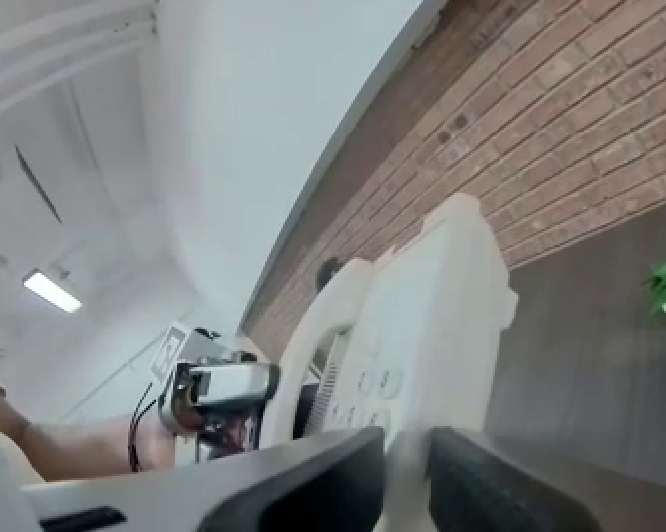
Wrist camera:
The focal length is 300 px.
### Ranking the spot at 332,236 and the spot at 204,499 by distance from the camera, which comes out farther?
The spot at 332,236.

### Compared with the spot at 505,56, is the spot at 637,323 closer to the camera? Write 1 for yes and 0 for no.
1

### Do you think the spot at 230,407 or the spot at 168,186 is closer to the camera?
The spot at 230,407.

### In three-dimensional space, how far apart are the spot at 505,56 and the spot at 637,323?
62.5 centimetres.

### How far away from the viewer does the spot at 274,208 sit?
140.5 centimetres.

